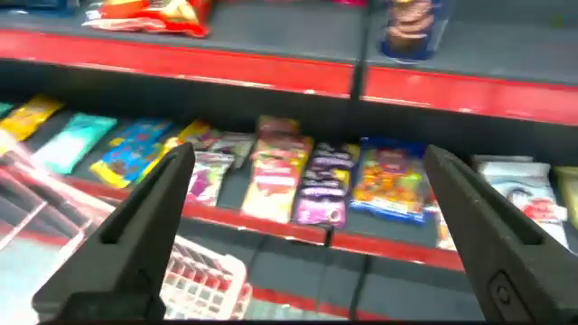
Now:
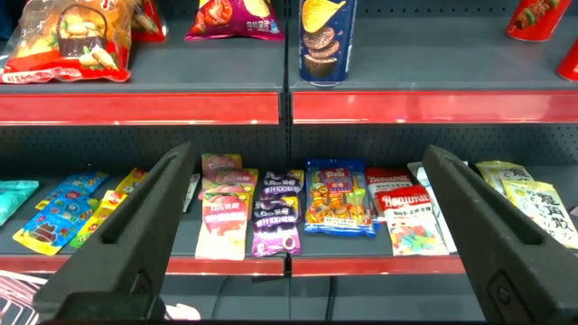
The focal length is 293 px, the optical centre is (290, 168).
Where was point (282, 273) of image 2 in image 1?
[322, 242]
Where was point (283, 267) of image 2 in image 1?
[324, 237]
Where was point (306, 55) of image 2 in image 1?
[392, 27]
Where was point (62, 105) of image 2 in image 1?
[146, 54]
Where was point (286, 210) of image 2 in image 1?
[336, 183]
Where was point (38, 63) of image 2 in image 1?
[128, 12]
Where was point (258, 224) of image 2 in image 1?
[306, 192]
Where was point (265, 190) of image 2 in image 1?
[318, 160]
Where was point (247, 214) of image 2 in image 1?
[296, 180]
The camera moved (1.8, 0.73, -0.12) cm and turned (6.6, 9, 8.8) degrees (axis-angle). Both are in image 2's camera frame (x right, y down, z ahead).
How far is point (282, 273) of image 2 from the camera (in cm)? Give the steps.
In image 1: (322, 242)
Lens distortion: small
Corrected for the turn = (322, 242) rotated by (-6.6, -9, -8.8) degrees = (290, 276)
Disparity in x = 290 - 282 = 8 px, too small to triangulate
Estimated depth ~ 65.4 cm
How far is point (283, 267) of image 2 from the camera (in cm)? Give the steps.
In image 1: (324, 237)
Lens distortion: small
Corrected for the turn = (324, 237) rotated by (-6.6, -9, -8.8) degrees = (291, 270)
Disparity in x = 291 - 283 = 8 px, too small to triangulate
Estimated depth ~ 65.0 cm
